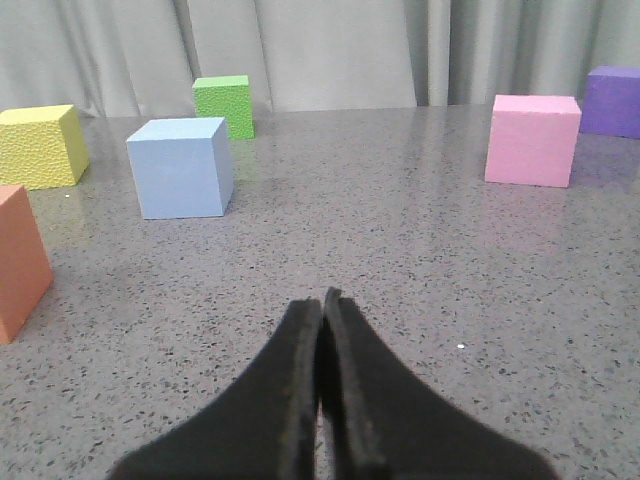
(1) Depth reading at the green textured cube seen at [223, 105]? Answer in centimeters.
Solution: 54.3
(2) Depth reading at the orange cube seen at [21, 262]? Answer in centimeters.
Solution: 26.2
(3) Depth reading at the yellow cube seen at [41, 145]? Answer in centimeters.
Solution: 42.5
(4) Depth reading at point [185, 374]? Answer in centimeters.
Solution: 22.0
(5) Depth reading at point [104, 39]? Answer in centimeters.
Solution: 65.5
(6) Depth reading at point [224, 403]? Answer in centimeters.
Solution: 7.2
